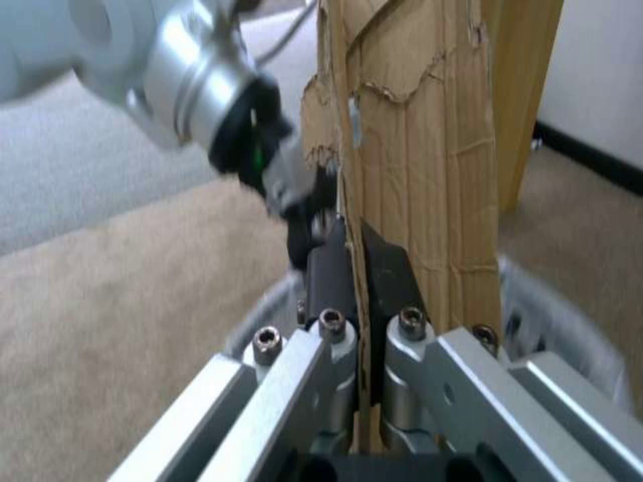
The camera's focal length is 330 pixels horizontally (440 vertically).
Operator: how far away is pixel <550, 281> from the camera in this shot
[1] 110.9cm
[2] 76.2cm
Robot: 2
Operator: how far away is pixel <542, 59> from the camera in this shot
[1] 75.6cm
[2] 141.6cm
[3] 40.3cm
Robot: 1
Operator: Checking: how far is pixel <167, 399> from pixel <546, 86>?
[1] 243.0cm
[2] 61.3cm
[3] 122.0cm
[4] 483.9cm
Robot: 3
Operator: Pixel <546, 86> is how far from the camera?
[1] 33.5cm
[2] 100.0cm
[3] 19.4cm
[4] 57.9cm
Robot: 2
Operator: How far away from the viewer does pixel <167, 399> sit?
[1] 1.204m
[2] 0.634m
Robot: 2
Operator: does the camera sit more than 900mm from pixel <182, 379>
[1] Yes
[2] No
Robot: 2
